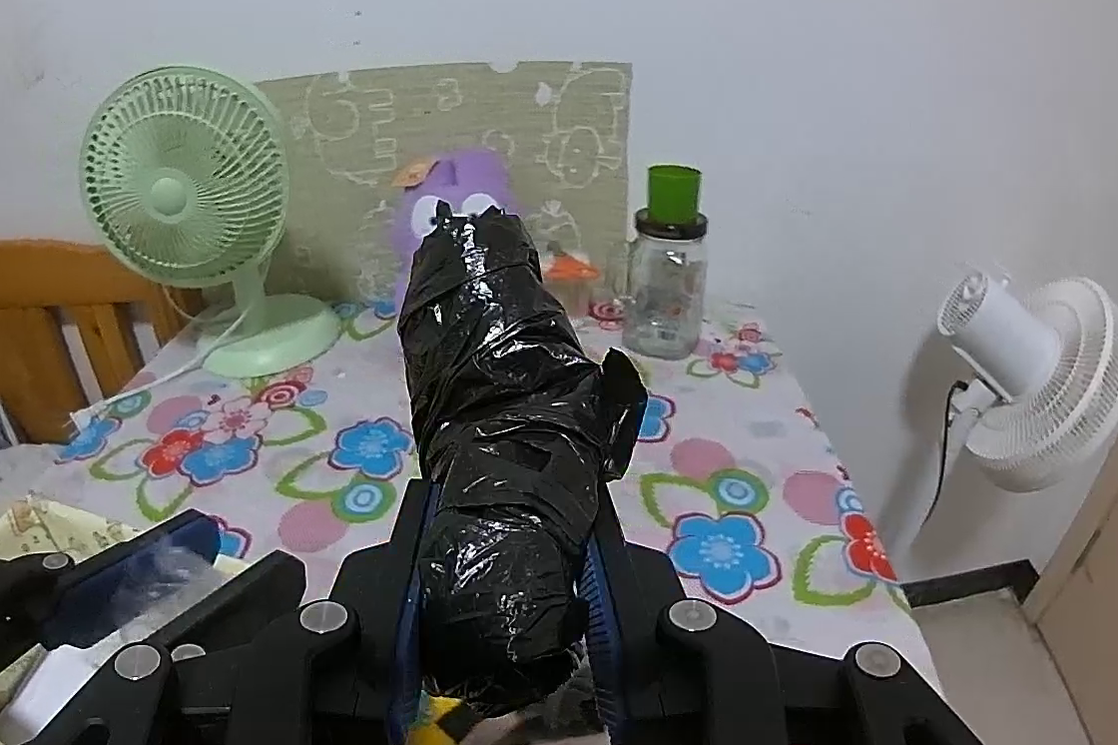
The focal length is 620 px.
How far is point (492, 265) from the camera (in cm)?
12.8
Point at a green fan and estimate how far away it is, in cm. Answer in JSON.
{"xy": [185, 162], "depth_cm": 45.8}
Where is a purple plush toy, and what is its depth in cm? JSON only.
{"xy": [472, 180], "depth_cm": 63.3}
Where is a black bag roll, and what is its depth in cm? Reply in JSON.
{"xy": [522, 427], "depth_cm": 10.8}
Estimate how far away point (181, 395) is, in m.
0.57
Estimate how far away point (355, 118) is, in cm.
65.2
